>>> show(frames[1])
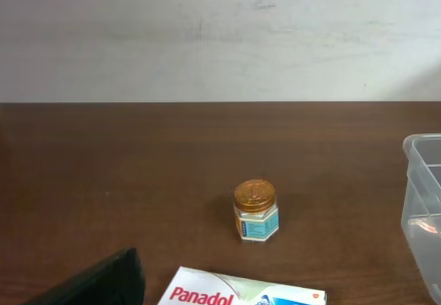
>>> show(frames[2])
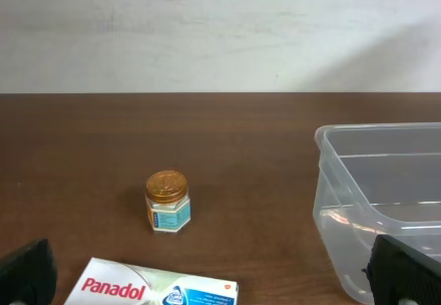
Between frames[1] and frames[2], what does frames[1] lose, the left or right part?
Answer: right
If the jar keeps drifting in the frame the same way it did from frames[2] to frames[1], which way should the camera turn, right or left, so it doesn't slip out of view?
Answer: right
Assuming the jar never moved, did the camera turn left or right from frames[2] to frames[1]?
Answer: left
